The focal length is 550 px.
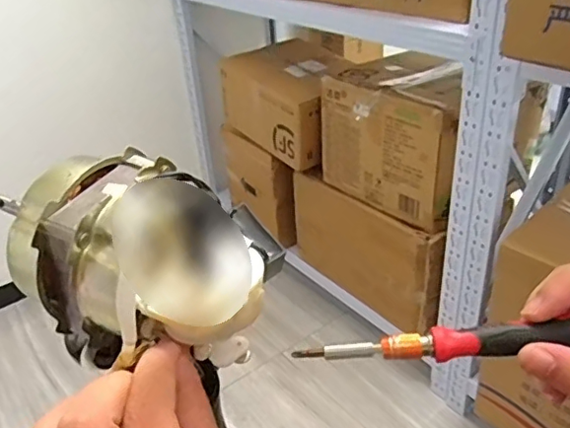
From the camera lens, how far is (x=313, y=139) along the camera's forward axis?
1407 mm

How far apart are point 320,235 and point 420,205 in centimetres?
37.8

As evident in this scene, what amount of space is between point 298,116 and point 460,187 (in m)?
0.47

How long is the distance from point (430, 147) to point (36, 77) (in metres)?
1.36

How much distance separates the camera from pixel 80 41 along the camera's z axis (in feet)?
6.02

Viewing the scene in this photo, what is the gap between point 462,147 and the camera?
3.464 feet

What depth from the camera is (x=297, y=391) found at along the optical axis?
4.727ft

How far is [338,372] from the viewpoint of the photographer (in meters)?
1.45

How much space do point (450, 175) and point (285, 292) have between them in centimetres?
75.1

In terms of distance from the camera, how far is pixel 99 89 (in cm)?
191.4

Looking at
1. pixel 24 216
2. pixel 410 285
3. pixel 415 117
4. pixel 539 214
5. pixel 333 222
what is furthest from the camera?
pixel 333 222

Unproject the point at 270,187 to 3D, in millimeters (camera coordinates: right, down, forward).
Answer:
(-42, -78, 1629)

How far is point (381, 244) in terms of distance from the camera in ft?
4.33

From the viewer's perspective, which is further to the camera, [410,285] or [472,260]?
[410,285]

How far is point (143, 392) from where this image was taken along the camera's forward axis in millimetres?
220

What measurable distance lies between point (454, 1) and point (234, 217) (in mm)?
881

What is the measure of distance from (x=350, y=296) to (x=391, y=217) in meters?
0.36

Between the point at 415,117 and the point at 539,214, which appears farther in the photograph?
the point at 415,117

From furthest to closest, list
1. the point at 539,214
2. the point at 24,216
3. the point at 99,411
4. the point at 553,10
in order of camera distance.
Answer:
the point at 539,214 > the point at 553,10 > the point at 24,216 > the point at 99,411

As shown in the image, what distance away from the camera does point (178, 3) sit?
5.731 ft

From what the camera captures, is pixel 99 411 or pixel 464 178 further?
pixel 464 178

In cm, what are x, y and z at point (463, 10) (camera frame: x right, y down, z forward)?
(32.1, -36.5, 98.5)

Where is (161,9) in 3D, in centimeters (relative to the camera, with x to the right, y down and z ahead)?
(-41.5, -68.5, 183.8)
